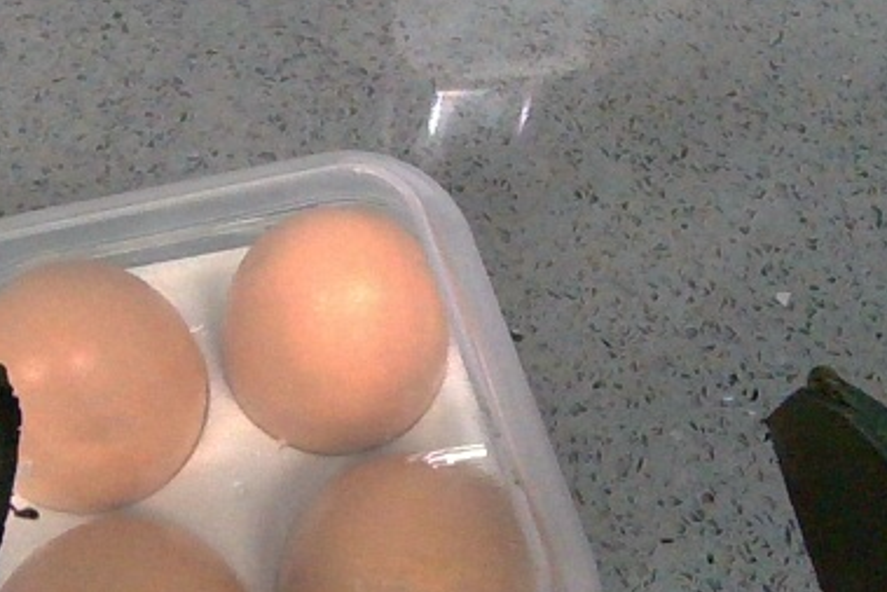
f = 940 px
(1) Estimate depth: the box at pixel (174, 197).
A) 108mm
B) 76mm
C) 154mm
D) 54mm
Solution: C
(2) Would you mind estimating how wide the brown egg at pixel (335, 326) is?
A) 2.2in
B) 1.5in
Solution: B
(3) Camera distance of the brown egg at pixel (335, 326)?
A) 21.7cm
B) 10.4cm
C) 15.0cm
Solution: C
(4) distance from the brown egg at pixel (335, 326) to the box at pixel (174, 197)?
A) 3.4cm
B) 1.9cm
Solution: A
